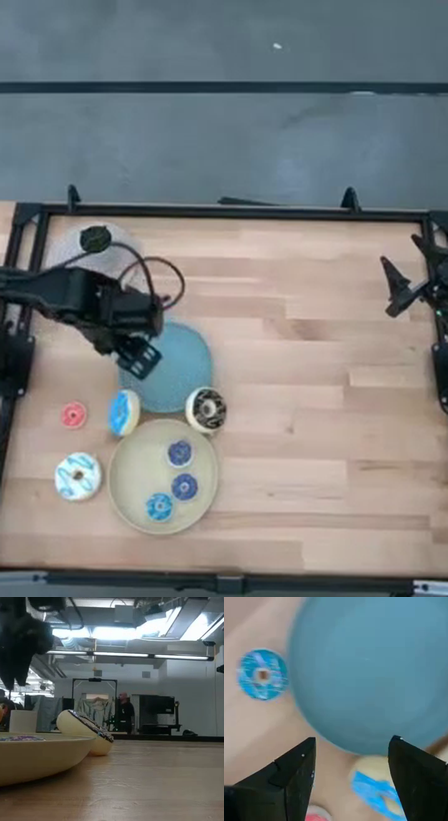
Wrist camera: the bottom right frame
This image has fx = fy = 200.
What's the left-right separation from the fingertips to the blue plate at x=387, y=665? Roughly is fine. right by 2 in
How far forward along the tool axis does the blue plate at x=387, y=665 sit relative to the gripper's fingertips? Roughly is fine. 4 in
